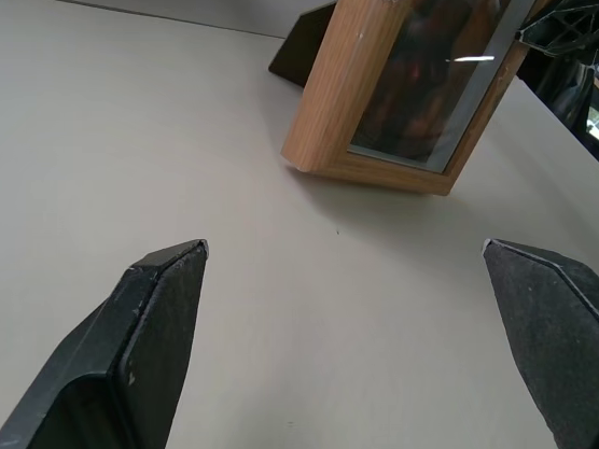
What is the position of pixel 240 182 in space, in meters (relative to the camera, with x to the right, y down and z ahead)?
(-0.028, -0.020, 0.204)

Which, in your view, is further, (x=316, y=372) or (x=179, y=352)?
(x=316, y=372)

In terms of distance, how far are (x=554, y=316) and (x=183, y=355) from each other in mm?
70

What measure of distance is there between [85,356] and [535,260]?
3.21 inches

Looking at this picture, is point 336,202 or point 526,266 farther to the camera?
point 336,202

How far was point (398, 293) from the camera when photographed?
20.5cm

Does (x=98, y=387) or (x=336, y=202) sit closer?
(x=98, y=387)

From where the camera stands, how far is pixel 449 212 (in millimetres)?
280

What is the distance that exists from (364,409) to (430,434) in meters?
0.030

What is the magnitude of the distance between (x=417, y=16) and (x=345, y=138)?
6.3 centimetres

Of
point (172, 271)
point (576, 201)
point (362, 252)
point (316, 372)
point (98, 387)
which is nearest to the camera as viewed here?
point (98, 387)

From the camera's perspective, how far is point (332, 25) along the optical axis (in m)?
0.196

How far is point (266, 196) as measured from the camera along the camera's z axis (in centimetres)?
20.7

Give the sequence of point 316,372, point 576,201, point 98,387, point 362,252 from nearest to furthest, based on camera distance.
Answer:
1. point 98,387
2. point 316,372
3. point 362,252
4. point 576,201

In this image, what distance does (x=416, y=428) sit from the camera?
6.25 inches

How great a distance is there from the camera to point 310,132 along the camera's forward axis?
0.209 meters

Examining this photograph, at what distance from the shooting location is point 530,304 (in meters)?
0.082

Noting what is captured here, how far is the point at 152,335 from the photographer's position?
0.069m

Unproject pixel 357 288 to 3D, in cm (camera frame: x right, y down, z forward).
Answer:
(2.7, 2.9, 19.5)

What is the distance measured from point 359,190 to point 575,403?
0.187m

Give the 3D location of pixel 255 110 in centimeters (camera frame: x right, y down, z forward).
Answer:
(-2.5, -6.6, 24.7)

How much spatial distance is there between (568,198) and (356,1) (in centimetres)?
32.4

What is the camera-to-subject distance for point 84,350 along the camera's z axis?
2.44 inches
